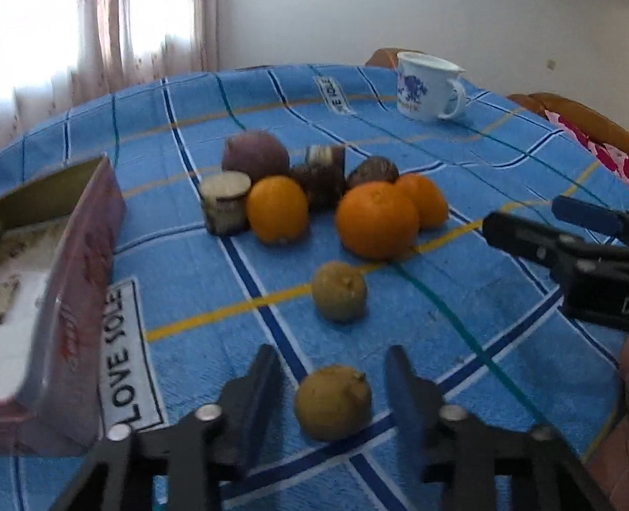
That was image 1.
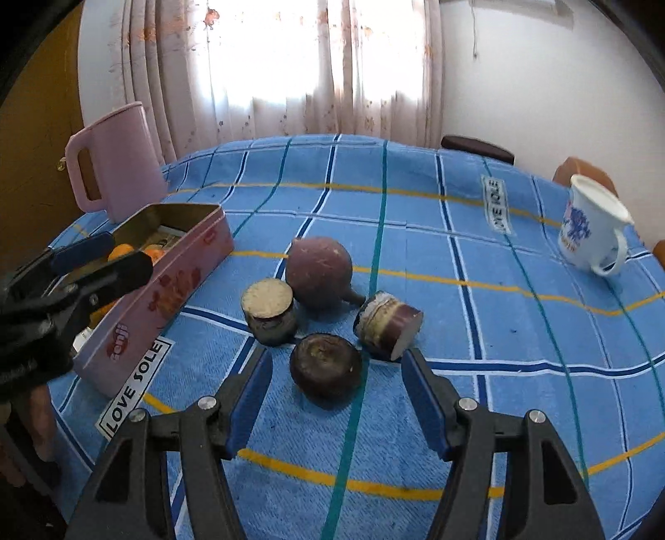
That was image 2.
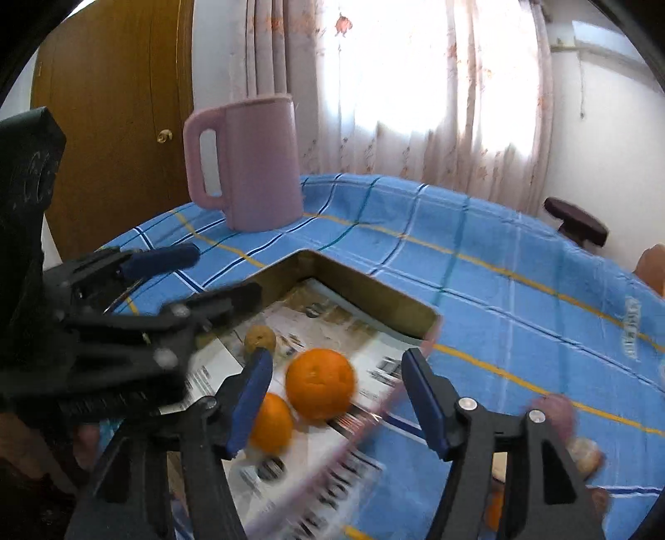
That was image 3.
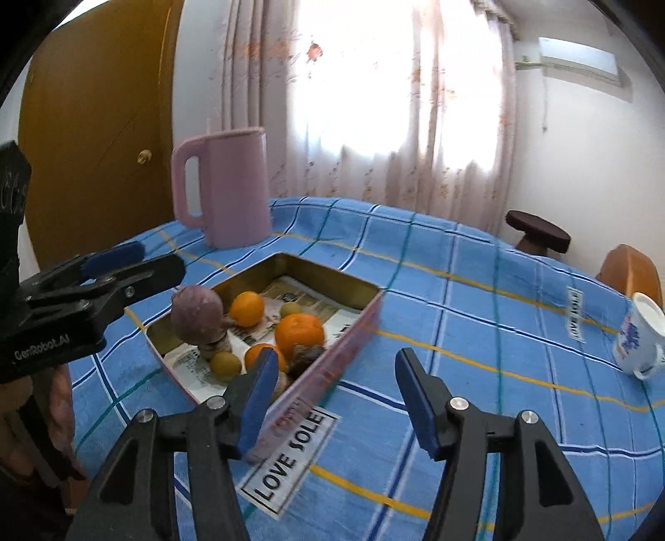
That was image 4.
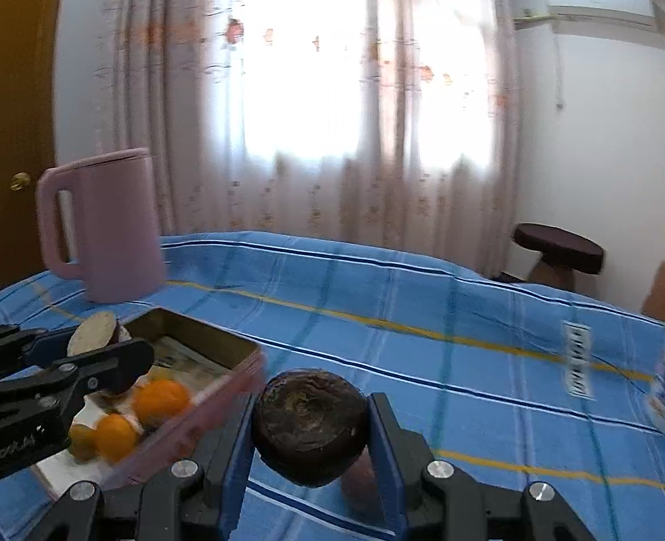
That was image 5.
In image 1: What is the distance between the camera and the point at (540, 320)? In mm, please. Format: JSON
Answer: {"estimate_mm": 140}
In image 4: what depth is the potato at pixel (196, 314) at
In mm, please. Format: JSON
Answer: {"estimate_mm": 174}
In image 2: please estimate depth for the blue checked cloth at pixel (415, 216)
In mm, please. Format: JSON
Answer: {"estimate_mm": 270}
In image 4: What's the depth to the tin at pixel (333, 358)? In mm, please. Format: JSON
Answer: {"estimate_mm": 188}
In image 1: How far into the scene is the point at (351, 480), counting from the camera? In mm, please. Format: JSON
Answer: {"estimate_mm": 85}
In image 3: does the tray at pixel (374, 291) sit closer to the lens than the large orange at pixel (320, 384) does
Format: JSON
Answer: {"estimate": false}
